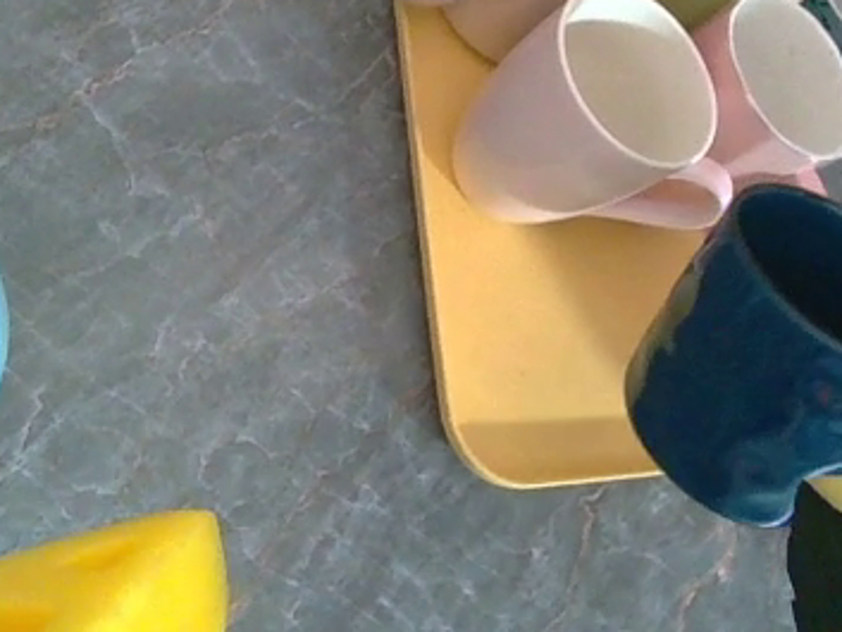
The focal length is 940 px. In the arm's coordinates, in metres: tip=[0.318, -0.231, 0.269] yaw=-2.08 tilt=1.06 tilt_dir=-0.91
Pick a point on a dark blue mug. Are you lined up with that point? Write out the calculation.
Dark blue mug: at (802, 339)
Going straight down, the gripper lands at: (30, 623)
Gap right in the picture: about 0.162 m
Gap up in the picture: about 0.072 m
Picture right, in the arm's axes = (cos(yaw), sin(yaw)) = (cos(-2.08), sin(-2.08)) = (-0.487, -0.873)
Picture up, in the arm's axes = (-sin(yaw), cos(yaw)) = (0.873, -0.487)
Move = gap right * picture right + gap up * picture up = 0.162 * (-0.487, -0.873) + 0.072 * (0.873, -0.487) = (-0.016, -0.176) m
Goal = tip + move = (0.318, -0.231) + (-0.016, -0.176) = (0.302, -0.407) m
Length of the move = sqrt((-0.016)^2 + (-0.176)^2) = 0.177 m
Lined up (within 0.02 m)? 0.177 >= 0.02, so no
